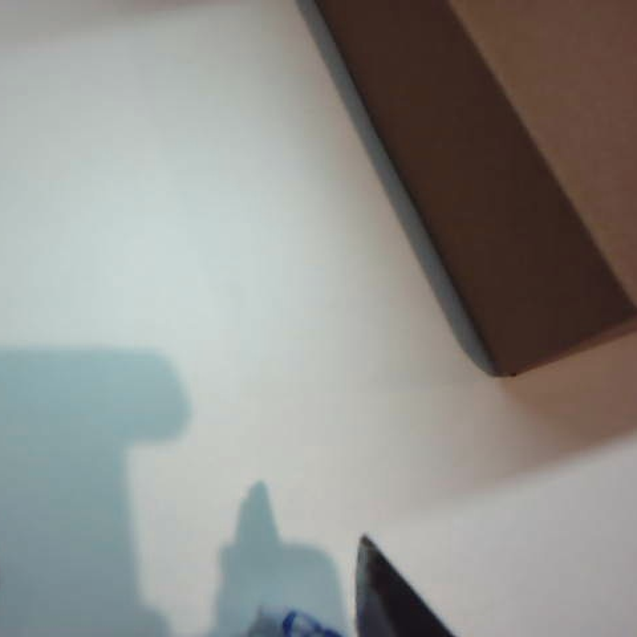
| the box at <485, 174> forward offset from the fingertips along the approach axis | 94 millimetres |
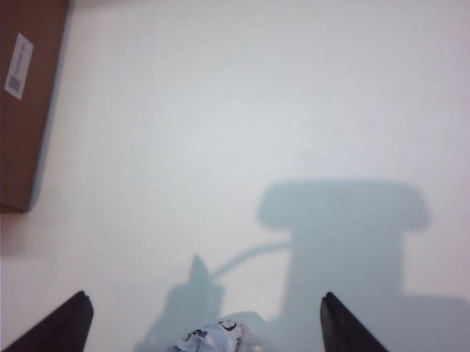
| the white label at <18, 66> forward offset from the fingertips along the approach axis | 154 millimetres |
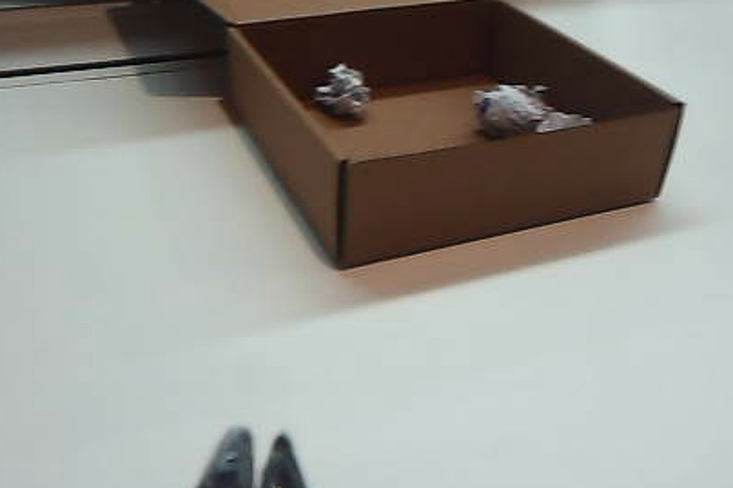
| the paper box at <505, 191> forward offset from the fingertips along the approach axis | 297 millimetres |
